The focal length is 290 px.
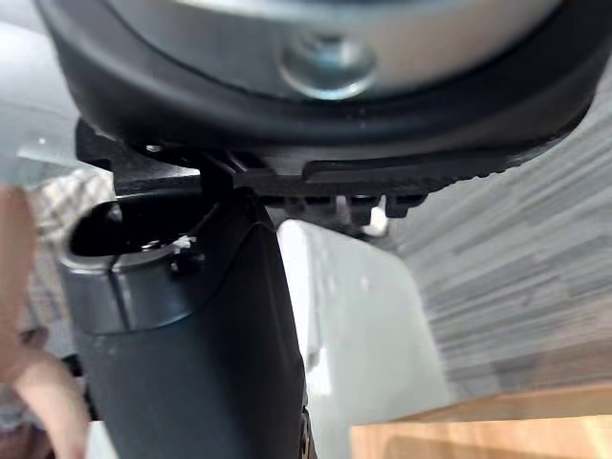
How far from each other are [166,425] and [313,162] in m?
0.062

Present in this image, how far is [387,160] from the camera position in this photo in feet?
0.206

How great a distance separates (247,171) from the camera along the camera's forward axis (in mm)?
72

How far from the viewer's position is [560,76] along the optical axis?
0.179 ft

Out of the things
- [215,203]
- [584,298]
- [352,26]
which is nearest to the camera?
[352,26]

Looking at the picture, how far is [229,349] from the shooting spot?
6.2 cm

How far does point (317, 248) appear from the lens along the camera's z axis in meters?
0.724

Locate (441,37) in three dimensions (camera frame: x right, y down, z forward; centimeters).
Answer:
(2.2, -3.3, 4.9)

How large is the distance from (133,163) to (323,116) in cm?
4.4

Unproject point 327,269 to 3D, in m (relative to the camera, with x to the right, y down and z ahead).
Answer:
(0.039, 0.090, 0.717)

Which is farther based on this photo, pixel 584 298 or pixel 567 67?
pixel 584 298

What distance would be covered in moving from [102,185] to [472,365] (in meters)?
1.036

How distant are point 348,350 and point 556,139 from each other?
662mm

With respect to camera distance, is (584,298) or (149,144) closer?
(149,144)

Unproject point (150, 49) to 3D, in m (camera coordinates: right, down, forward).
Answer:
(-0.029, -0.033, 0.051)

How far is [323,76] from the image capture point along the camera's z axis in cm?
5.4

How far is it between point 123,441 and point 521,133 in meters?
0.110

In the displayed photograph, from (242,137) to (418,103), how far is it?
3.5cm

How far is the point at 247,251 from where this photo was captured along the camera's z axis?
0.071 metres

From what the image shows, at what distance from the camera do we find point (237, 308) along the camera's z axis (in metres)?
0.066

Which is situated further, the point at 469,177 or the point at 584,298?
the point at 584,298

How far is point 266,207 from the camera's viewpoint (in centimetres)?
8.9

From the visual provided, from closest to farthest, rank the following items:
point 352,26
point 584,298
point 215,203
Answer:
point 352,26 → point 215,203 → point 584,298
